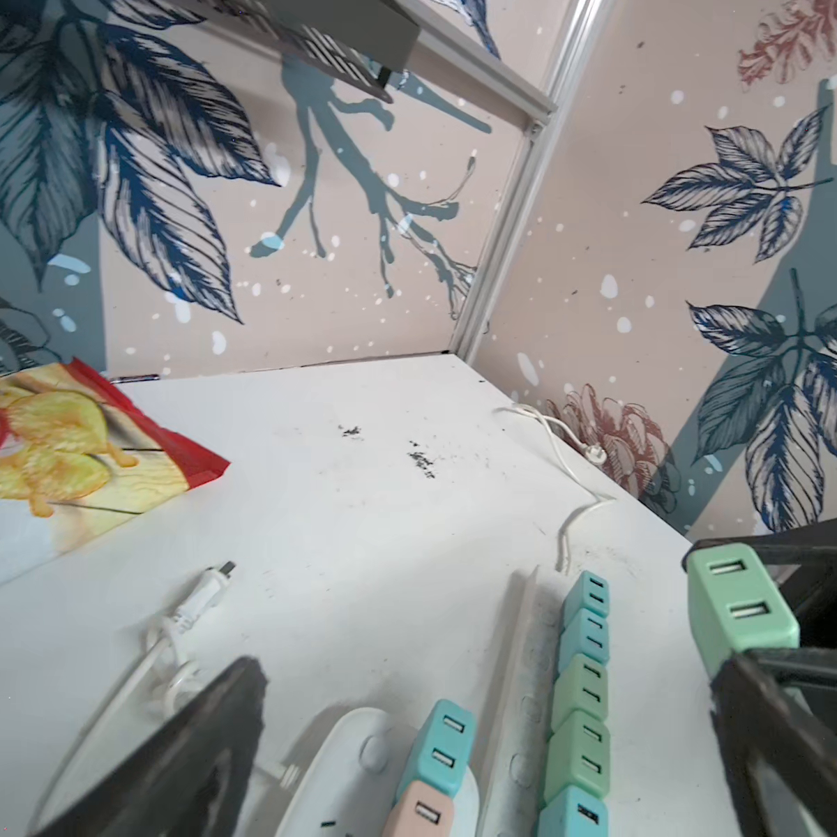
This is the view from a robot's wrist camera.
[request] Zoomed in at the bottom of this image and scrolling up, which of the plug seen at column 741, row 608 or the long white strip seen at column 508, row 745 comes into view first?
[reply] the long white strip
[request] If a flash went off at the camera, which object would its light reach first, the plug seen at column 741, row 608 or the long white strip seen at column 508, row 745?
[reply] the plug
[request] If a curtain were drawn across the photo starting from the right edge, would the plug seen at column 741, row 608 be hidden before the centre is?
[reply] yes
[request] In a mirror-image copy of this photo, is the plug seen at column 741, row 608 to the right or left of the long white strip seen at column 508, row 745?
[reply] left
